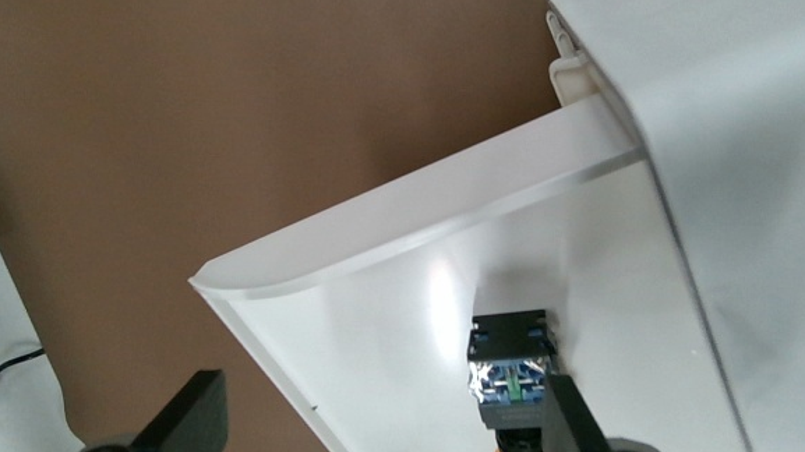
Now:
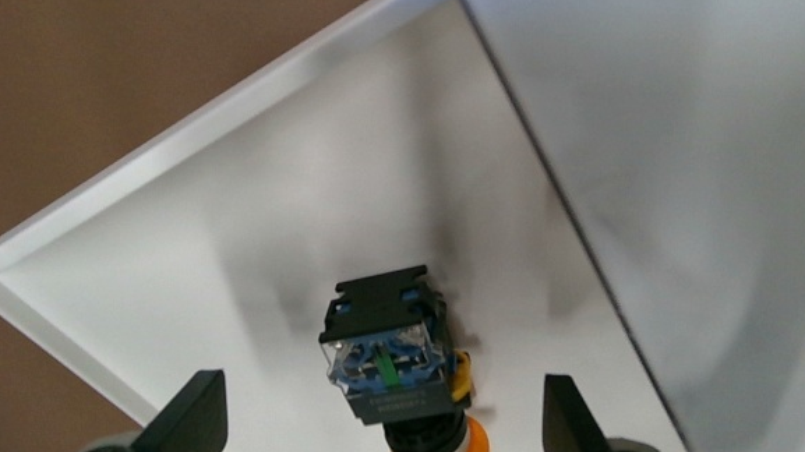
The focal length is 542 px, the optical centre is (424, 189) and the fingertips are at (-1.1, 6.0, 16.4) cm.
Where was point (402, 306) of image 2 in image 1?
[530, 340]
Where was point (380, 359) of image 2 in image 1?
[511, 379]
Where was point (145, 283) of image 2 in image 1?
[328, 303]
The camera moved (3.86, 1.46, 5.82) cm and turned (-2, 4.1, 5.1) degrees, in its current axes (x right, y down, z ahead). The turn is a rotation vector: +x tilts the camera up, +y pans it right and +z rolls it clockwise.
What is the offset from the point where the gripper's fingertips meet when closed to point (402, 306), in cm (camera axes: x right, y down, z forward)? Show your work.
Same point in image 1: (530, 340)
Lens distortion: small
Without the rotation = (530, 340) rotated by (2, -4.1, -5.1) degrees = (501, 310)
Parallax in x = 501 - 402 = 99 px
Pixels from centre = 501 - 424 = 77 px
Depth = (focal length * move right - pixels from centre * move ahead) / parallax = (542 * 3.86 - 77 * 5.82) / 99 = (2092.12 - 448.14) / 99 = 1643.98 / 99 = 16.6 cm
Right of the camera = (x - centre x) * depth / focal length = (402 - 424) * 16.6 / 542 = -0.7 cm
Down from the camera = (y - centre y) * depth / focal length = (306 - 189) * 16.6 / 542 = 3.6 cm
Offset = (right, down, depth) - fingertips = (-0.7, 3.6, 16.6) - (-1.1, 6.0, 16.4) = (0.4, -2.4, 0.2) cm
Between the fingers? no
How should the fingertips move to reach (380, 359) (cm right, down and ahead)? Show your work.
Same point in image 1: (511, 379)
Lens distortion: small
Without the rotation = (511, 379) rotated by (2, -4.1, -5.1) degrees = (486, 350)
Parallax in x = 486 - 380 = 106 px
Pixels from centre = 486 - 424 = 62 px
Depth = (focal length * move right - pixels from centre * move ahead) / parallax = (542 * 3.86 - 62 * 5.82) / 106 = (2092.12 - 360.84) / 106 = 1731.28 / 106 = 16.3 cm
Right of the camera = (x - centre x) * depth / focal length = (380 - 424) * 16.3 / 542 = -1.3 cm
Down from the camera = (y - centre y) * depth / focal length = (359 - 189) * 16.3 / 542 = 5.1 cm
Offset = (right, down, depth) - fingertips = (-1.3, 5.1, 16.3) - (-1.1, 6.0, 16.4) = (-0.2, -0.9, -0.1) cm
Between the fingers? yes
